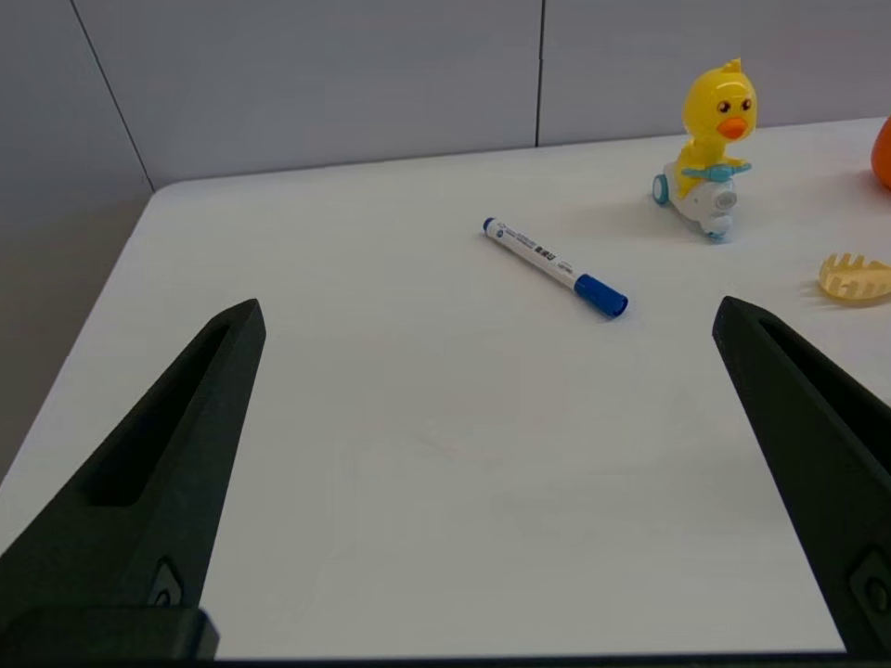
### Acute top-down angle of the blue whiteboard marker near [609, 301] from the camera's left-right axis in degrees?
53

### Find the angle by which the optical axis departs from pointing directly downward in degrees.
48

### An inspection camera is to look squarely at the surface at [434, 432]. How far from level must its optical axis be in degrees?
90

